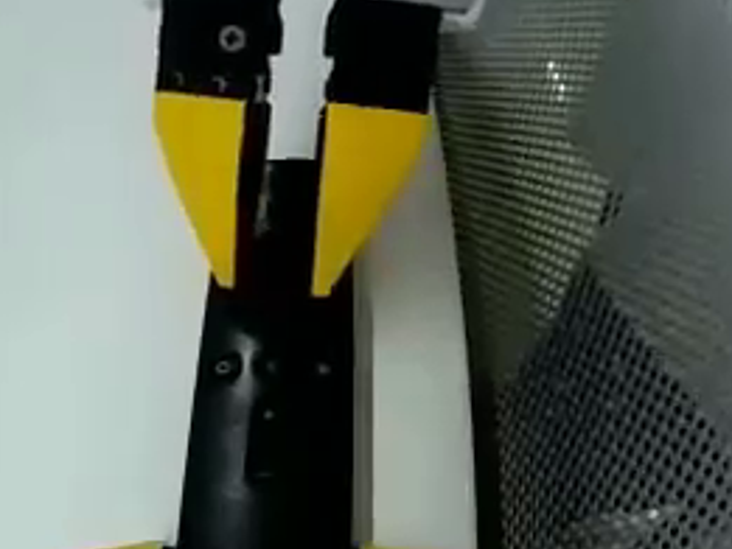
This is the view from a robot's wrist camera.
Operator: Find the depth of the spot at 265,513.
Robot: The camera depth at the spot at 265,513 is 11.8 cm.
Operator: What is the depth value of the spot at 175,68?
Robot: The camera is separated from the spot at 175,68 by 12.0 cm.
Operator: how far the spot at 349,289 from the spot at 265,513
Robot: Straight-line distance, the spot at 349,289 to the spot at 265,513: 6.5 cm.
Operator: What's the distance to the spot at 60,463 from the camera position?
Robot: Measured from the camera, the spot at 60,463 is 13.2 cm away.
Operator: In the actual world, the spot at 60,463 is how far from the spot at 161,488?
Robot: The segment joining the spot at 60,463 and the spot at 161,488 has a length of 2.8 cm.
